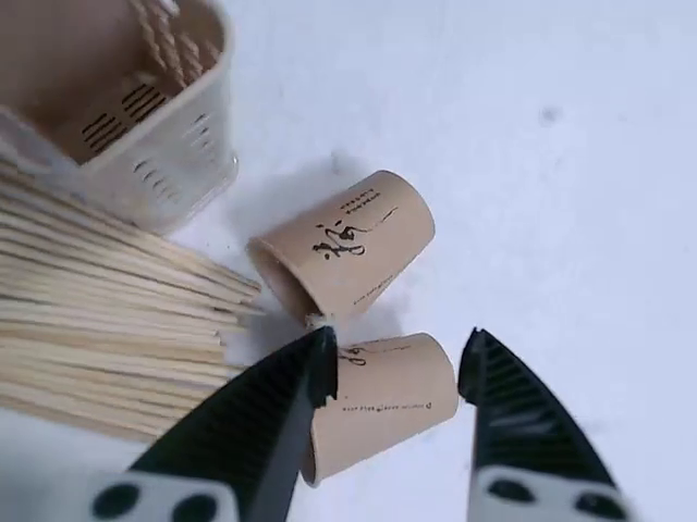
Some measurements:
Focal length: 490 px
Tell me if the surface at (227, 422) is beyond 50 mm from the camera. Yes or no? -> yes
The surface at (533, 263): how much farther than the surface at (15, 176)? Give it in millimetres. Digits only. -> 60
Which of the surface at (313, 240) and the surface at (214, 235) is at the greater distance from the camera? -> surface at (214, 235)
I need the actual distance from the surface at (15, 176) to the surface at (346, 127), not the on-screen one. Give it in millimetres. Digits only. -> 197
